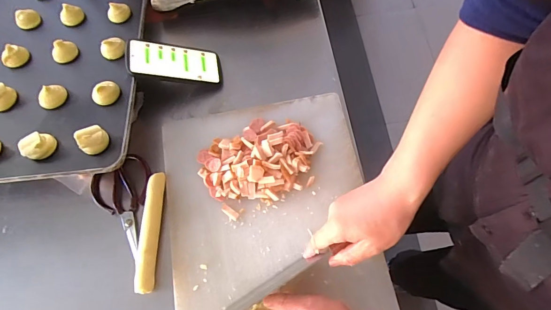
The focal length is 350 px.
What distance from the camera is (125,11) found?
72.4 centimetres

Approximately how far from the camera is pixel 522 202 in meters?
0.32

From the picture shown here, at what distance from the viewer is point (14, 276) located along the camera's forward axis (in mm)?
572

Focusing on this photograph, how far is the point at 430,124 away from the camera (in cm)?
40.9

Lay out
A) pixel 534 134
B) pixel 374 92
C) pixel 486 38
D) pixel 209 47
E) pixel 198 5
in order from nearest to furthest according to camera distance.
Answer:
1. pixel 534 134
2. pixel 486 38
3. pixel 198 5
4. pixel 209 47
5. pixel 374 92

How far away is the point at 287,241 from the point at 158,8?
53.0 centimetres

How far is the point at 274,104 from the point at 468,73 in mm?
345

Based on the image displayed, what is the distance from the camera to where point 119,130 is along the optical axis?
599mm

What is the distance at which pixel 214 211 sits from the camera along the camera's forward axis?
580mm

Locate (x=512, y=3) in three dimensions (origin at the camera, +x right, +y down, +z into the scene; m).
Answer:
(0.225, -0.143, 0.333)

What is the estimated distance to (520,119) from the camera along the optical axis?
0.921ft

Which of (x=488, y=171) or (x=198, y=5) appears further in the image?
(x=198, y=5)

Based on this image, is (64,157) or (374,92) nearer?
(64,157)

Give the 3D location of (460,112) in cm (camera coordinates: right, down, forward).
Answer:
(20.8, -4.7, 39.4)

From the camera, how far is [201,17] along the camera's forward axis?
745 mm

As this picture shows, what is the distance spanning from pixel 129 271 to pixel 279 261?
25.6 centimetres

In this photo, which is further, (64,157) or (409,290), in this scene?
(409,290)

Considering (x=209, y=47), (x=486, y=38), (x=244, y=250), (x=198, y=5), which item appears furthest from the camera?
(x=209, y=47)

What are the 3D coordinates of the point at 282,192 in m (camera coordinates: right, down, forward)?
(0.011, 0.062, 0.585)

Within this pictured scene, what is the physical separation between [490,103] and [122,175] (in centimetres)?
56.6

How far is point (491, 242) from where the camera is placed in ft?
1.27

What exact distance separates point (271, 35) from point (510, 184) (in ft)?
1.95

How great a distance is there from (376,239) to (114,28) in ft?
2.15
